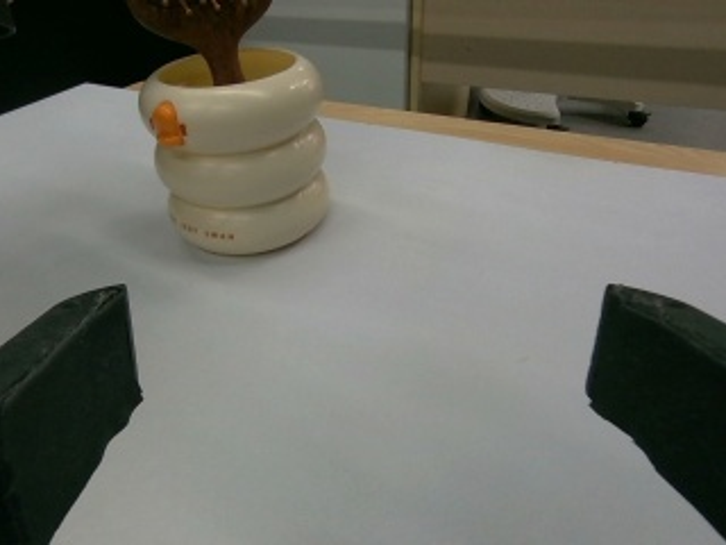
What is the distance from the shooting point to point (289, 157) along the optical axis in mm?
268

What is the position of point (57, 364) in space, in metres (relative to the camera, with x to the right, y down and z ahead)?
(-0.041, 0.012, 0.062)

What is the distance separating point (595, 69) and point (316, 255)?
1.254 metres

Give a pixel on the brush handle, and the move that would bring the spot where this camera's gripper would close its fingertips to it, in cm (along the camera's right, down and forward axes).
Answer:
(216, 53), offset (-7.9, -12.7, 15.1)

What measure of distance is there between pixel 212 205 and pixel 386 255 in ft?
0.340

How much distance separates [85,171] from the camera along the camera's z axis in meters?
0.396

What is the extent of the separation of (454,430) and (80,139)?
0.446 metres

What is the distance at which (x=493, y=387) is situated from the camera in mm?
215

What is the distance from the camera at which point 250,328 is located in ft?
0.803

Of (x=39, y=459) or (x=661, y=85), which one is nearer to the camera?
(x=39, y=459)

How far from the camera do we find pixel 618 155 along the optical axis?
40.8 centimetres

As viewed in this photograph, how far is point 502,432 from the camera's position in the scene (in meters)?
0.197

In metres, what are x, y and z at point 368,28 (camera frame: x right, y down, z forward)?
(0.013, -0.708, 1.433)

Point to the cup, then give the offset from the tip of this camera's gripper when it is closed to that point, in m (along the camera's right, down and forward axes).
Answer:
(234, 160), offset (-0.066, -0.066, 0.142)

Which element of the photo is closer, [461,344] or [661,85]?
[461,344]

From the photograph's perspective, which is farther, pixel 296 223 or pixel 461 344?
pixel 296 223

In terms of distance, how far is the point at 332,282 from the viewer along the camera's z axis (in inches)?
10.70

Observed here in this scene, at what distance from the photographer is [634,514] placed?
0.566 feet

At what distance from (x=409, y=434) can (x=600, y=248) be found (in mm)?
168
